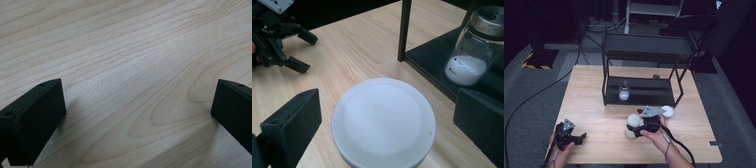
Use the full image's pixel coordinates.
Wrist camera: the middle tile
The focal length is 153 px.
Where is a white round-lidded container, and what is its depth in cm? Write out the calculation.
Location: (383, 121)
Edges: (331, 122), (435, 122)
Apparent size = 435 − 331 = 104 px
Real size ≈ 5.3 cm
Distance from the camera = focal length × real size / apparent size = 153 × 5.3 / 104 = 7.8 cm
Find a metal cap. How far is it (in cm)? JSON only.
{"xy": [492, 23], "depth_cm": 17.2}
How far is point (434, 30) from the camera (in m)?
0.381
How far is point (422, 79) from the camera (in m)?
0.277
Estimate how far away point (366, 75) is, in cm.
28.9
